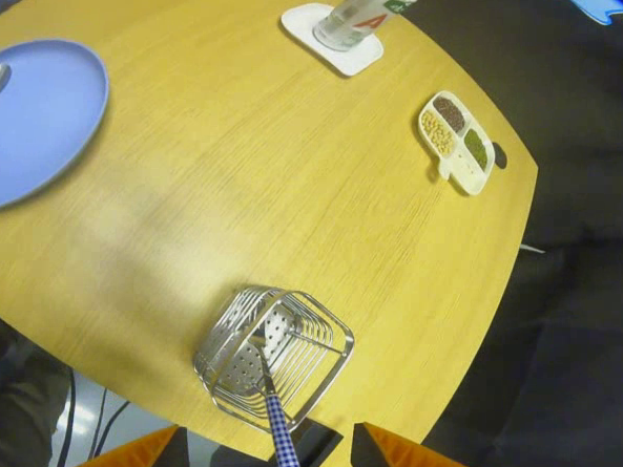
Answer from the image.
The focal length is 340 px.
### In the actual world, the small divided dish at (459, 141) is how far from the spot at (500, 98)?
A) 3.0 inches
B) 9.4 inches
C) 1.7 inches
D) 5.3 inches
B

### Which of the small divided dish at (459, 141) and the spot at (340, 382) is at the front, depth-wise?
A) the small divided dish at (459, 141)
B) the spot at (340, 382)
B

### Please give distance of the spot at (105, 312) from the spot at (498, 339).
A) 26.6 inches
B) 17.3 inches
A

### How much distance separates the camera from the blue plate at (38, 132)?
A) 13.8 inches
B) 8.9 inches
B

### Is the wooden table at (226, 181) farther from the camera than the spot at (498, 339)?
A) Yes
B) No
B

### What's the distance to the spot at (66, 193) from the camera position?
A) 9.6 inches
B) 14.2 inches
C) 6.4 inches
A

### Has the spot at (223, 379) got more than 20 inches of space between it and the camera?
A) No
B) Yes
A

